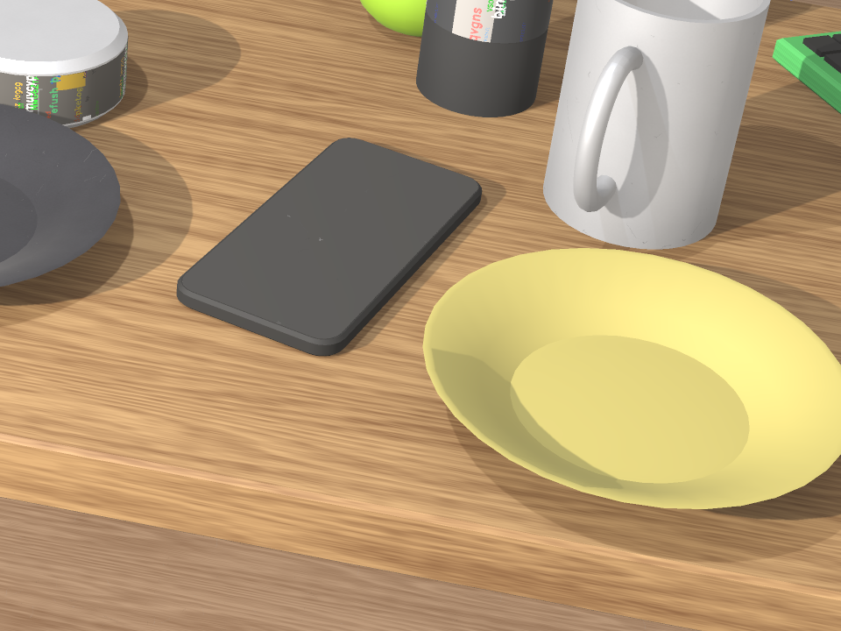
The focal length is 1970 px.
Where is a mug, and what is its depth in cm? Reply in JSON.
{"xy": [651, 116], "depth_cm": 83.0}
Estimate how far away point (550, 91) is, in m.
0.979
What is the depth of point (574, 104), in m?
0.852
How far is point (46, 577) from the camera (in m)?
2.017
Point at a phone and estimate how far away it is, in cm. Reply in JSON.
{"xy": [330, 246], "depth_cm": 82.1}
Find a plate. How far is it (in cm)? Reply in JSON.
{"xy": [636, 378], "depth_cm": 77.8}
